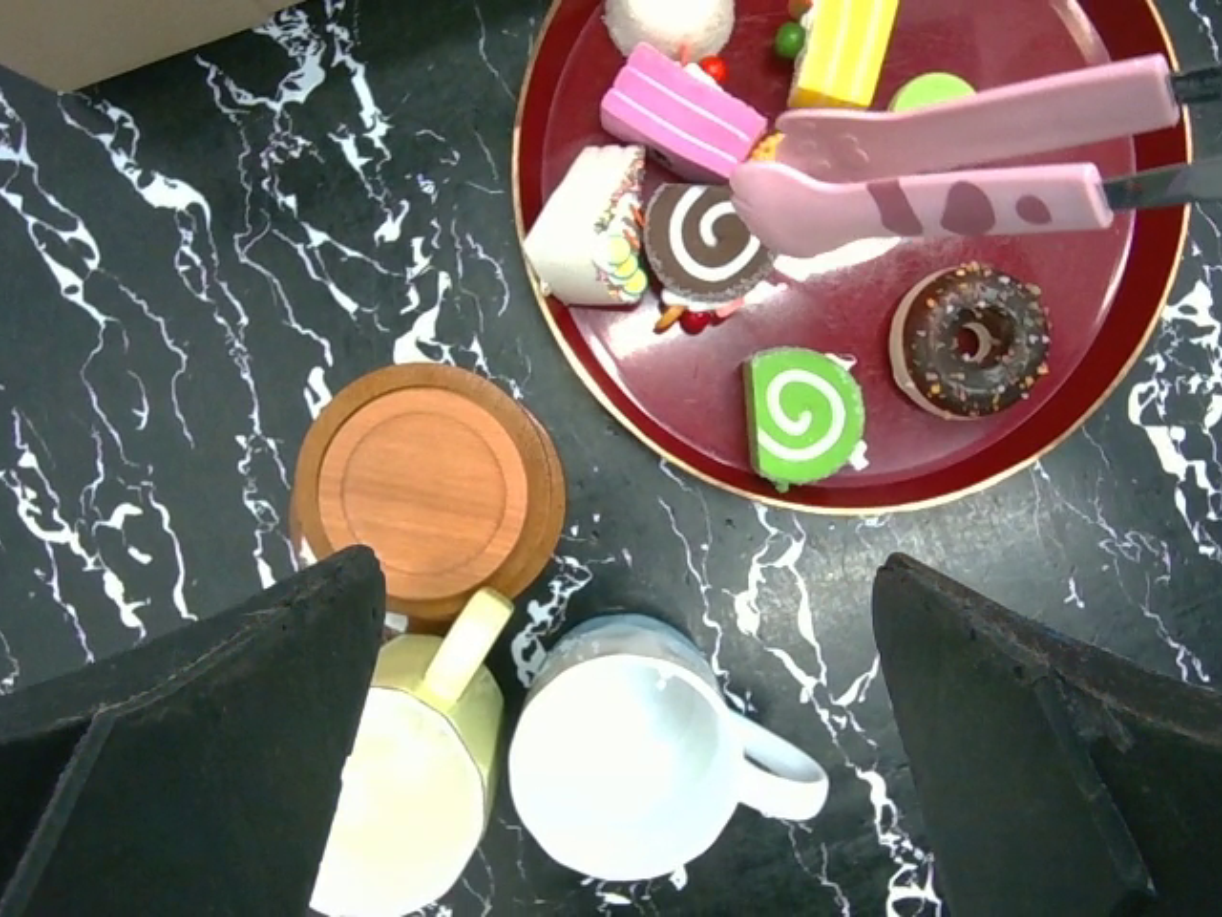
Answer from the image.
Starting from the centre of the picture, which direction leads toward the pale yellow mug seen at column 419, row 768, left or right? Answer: left
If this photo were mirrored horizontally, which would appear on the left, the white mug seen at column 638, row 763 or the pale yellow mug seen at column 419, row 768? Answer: the white mug
